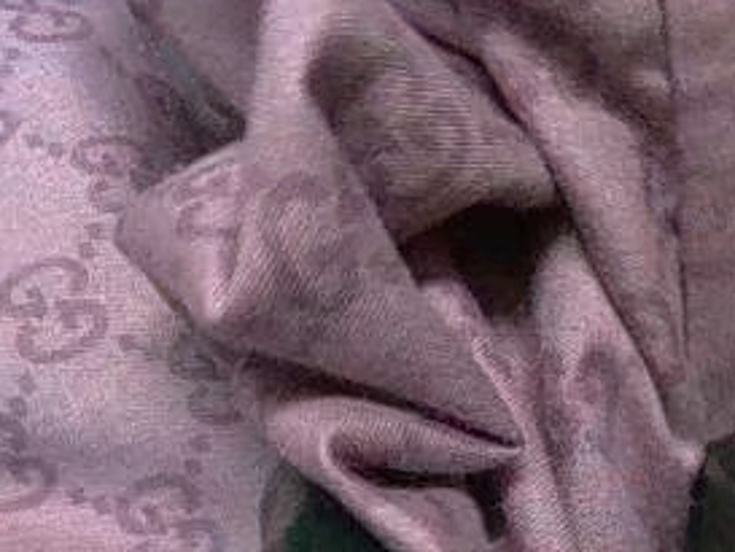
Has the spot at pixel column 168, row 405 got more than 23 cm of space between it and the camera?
nope

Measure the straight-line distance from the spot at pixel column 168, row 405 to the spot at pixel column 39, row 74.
4.6 cm

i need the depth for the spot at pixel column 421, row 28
9.1 cm

